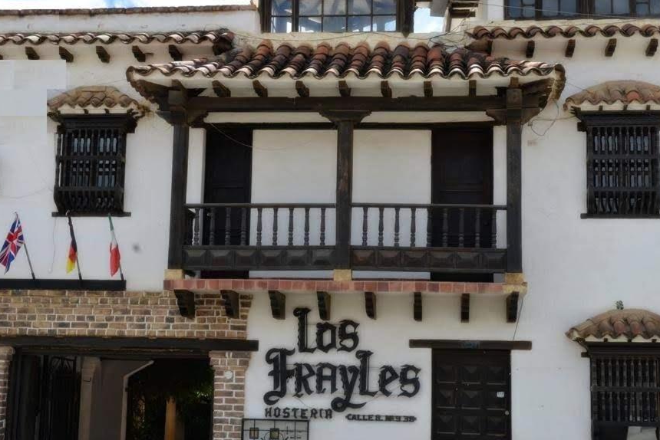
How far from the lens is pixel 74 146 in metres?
13.0

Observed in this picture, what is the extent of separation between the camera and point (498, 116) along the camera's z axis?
1181 cm

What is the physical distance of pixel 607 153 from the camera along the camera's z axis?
12.3 meters

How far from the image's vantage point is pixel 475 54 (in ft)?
40.7

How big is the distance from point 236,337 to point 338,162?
260cm

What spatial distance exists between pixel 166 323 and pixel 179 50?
3608mm

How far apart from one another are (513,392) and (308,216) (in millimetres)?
3347

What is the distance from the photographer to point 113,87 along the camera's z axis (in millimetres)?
13001

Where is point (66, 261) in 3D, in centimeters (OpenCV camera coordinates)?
(-344, 54, 1272)

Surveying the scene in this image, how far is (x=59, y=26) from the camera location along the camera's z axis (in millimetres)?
13706

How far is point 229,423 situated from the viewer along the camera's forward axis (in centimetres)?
1223

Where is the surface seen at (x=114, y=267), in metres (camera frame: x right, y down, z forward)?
(-2.72, 0.61, 12.30)

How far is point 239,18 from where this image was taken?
13.5m

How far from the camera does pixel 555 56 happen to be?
12.6 metres

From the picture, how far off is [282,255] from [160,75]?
8.50 feet

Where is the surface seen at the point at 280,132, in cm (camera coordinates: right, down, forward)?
(-65, -116, 1284)

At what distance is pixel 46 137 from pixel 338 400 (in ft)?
17.2

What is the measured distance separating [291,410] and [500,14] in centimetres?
593
